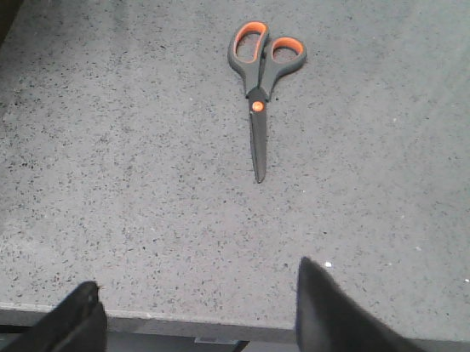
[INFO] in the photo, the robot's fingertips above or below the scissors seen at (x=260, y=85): below
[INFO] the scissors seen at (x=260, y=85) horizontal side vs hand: right
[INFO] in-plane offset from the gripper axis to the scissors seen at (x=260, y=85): right: 5.7 centimetres / up: 2.8 centimetres
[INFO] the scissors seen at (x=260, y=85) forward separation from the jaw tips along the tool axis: 31.2 centimetres
